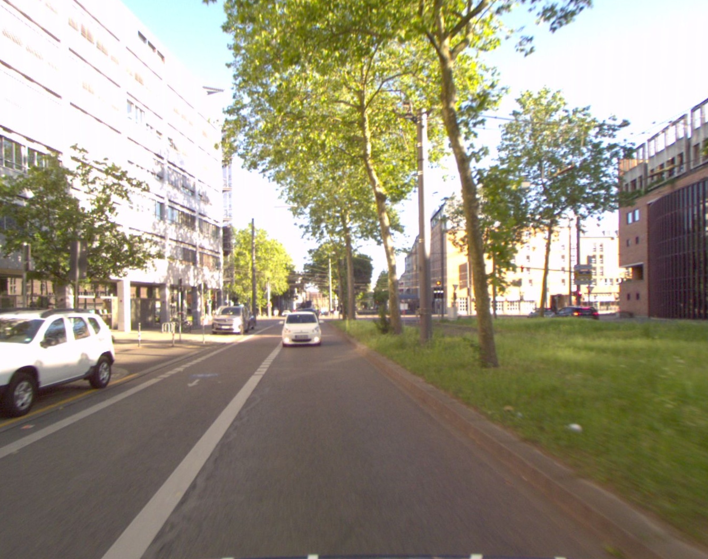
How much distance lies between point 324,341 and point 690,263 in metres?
36.4

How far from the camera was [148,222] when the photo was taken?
1424 inches

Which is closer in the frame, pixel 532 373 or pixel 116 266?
pixel 532 373

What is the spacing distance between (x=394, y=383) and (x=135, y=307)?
3362 centimetres

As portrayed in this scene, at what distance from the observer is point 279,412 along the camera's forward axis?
7.73 meters

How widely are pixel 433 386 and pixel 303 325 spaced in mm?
12324

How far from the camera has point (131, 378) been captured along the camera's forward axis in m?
11.8

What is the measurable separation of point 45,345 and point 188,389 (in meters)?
2.92

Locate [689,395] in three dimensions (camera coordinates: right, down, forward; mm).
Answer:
(3838, 1370, 5888)

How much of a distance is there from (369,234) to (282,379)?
29.2m

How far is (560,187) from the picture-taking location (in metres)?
29.7

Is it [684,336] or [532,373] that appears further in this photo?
[684,336]

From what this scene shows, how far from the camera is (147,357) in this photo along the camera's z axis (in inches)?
644

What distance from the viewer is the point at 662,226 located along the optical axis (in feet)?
161

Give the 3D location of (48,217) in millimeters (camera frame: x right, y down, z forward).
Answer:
(-13642, -2722, 20520)

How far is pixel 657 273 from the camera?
5040 centimetres

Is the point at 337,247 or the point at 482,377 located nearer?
the point at 482,377

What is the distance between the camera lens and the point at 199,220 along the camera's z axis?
45465 mm

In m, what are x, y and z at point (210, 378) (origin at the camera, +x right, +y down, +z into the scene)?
(-3.63, 2.47, 11.60)

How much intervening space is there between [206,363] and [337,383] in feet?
20.4

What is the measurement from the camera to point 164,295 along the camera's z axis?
3871 cm

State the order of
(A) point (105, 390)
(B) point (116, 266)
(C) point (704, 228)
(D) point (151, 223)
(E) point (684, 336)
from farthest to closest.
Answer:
(C) point (704, 228) → (D) point (151, 223) → (B) point (116, 266) → (E) point (684, 336) → (A) point (105, 390)

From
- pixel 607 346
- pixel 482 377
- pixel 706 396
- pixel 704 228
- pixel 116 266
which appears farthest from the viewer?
pixel 704 228
